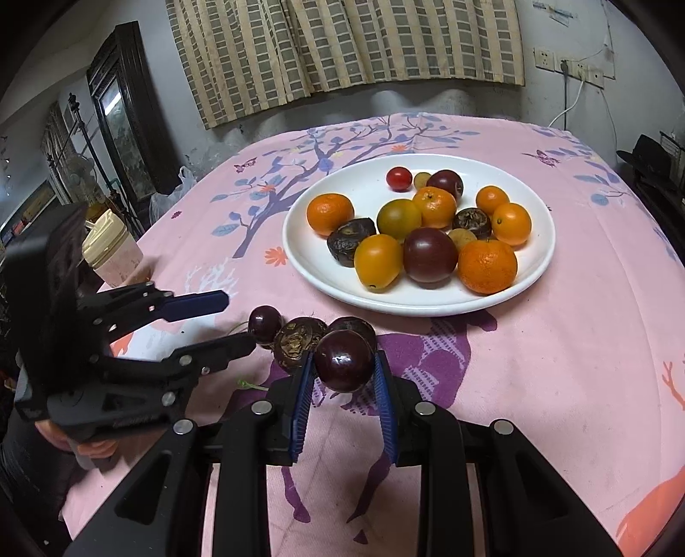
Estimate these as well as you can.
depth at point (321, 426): 15 centimeters
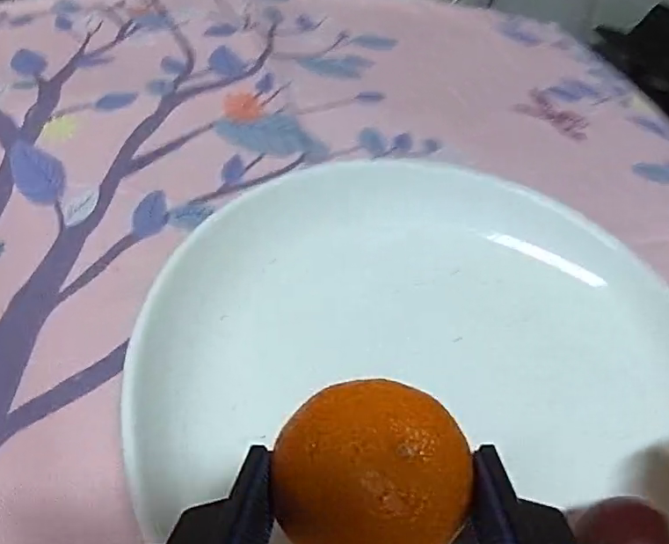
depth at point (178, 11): 40 centimeters
